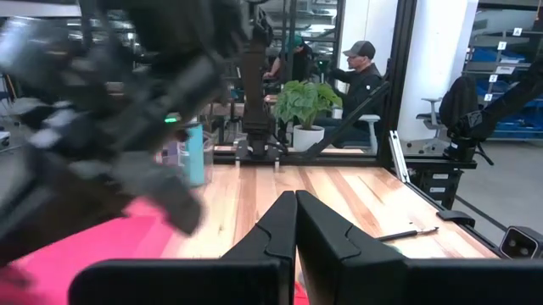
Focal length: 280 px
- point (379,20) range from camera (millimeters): 3698
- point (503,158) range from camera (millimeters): 3938
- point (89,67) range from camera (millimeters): 159
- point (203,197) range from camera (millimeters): 574
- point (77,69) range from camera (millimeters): 153
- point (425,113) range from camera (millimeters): 3532
